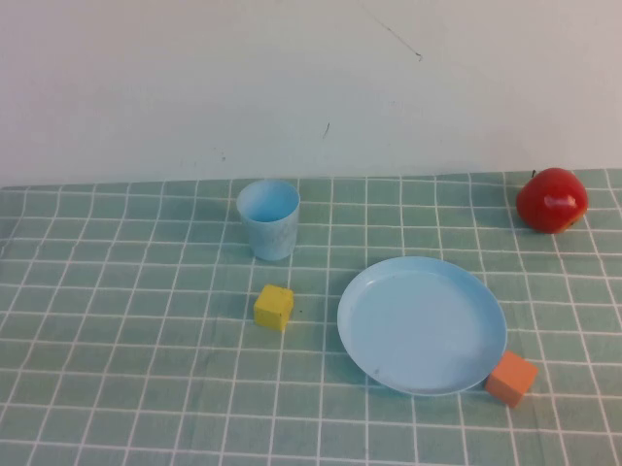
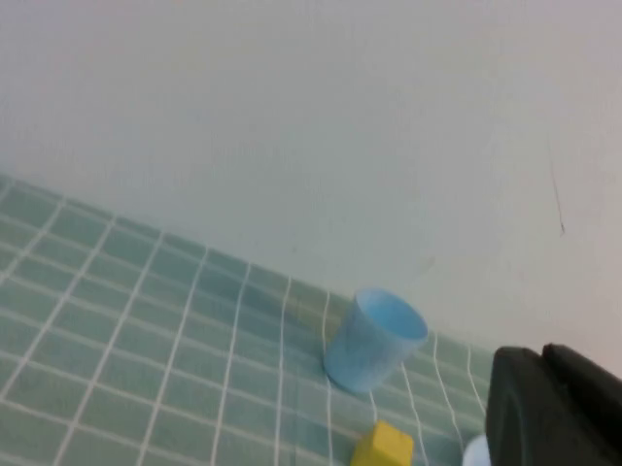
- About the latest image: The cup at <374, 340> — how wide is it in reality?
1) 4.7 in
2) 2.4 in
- 2)
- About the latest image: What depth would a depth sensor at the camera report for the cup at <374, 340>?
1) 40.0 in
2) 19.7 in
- 2)
